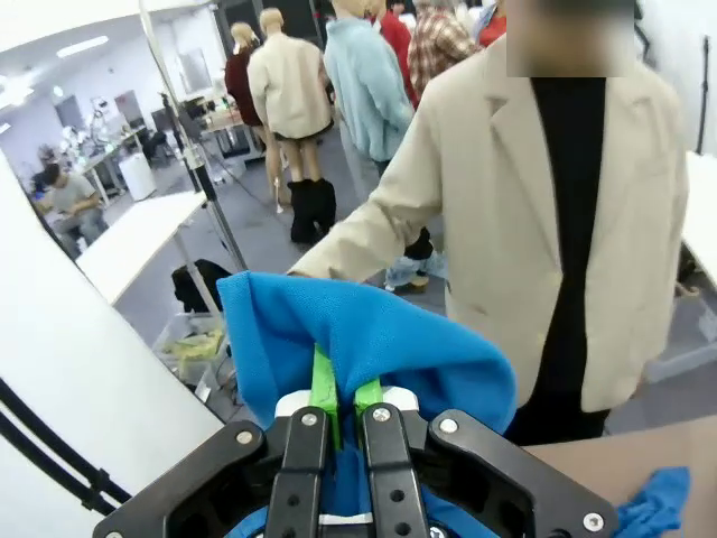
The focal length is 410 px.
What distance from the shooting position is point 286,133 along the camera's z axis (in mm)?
2599

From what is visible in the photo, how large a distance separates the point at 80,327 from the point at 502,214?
1104 millimetres

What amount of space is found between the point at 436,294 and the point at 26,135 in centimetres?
525.7

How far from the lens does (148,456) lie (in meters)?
0.995

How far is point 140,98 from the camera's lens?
5.013 metres

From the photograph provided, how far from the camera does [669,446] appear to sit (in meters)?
0.527

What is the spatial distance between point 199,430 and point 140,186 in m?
4.567

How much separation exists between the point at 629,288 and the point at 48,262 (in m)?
1.361

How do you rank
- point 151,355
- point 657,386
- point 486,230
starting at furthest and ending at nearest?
point 657,386, point 151,355, point 486,230

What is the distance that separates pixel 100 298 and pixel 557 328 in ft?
4.259

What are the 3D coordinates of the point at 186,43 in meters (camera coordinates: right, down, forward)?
(-2.521, -3.450, 4.914)

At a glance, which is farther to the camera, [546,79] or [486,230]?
[486,230]

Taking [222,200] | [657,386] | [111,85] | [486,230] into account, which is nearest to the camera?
[486,230]

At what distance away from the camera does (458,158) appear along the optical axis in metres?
0.580

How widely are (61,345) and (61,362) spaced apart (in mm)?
55

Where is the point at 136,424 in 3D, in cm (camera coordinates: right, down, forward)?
(-65.4, 43.0, 102.3)

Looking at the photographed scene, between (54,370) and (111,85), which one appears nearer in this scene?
(54,370)

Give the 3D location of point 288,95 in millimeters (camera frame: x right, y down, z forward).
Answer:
(-450, -1177, 2429)

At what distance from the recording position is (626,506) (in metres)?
0.470

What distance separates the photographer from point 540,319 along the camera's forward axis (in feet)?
2.034

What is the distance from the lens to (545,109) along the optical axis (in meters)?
0.475

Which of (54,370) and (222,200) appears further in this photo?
(222,200)

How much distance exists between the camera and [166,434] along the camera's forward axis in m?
1.175
